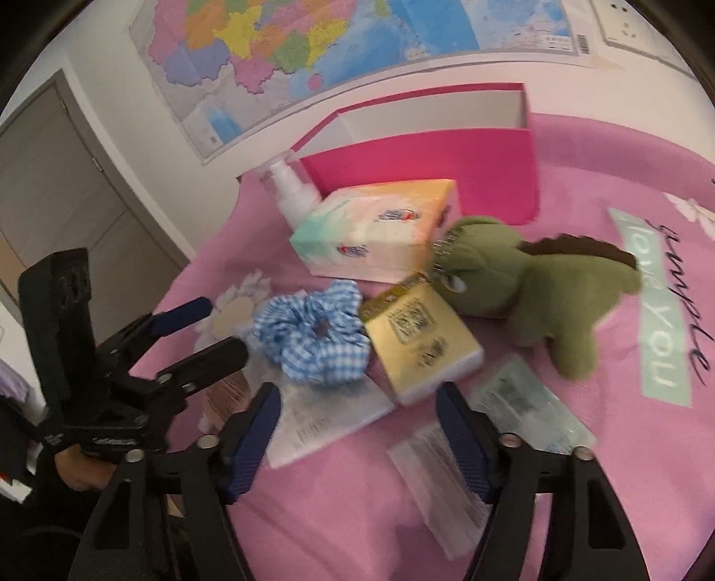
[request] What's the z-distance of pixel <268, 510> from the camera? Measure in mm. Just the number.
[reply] 141
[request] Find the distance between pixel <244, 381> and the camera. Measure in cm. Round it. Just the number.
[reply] 20
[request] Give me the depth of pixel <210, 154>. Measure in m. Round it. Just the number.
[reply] 0.60
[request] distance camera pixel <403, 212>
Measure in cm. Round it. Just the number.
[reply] 18
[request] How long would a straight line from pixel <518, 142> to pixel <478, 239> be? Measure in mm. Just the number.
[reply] 97
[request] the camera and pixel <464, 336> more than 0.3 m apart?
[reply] No.
